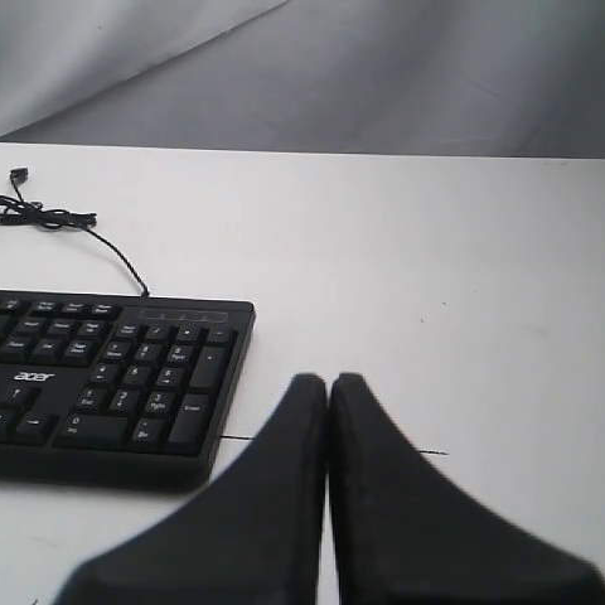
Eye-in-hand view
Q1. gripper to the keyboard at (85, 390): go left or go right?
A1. left

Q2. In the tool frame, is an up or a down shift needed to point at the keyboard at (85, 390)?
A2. down

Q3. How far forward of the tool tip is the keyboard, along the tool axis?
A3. 20.0 cm

